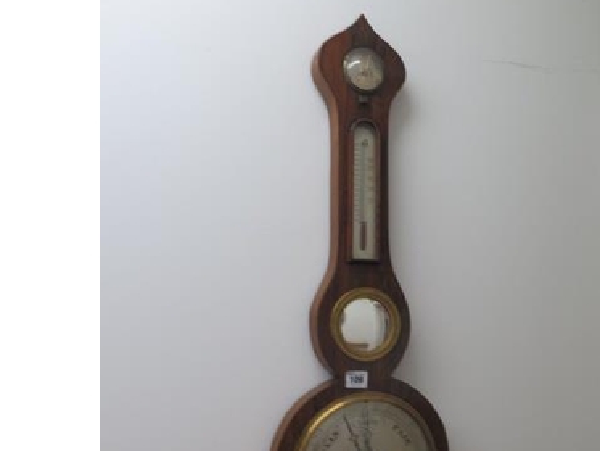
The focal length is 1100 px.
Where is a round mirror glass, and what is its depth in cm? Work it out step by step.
Pixel: (364, 326)
Endpoints: (359, 353), (369, 298)
Size in pixels = √((369 - 359)² + (353 - 298)²) = 56 px
Physical size ≈ 8.0 cm
Depth = focal length · physical size / size in pixels = 1100 · 8.0 / 56 = 157.1 cm
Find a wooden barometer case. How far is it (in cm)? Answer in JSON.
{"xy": [361, 413], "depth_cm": 156.0}
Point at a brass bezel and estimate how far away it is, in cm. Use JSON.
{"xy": [327, 416], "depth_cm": 153.9}
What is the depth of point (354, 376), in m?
1.567
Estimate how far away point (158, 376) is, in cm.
149.7
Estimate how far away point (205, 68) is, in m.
1.522
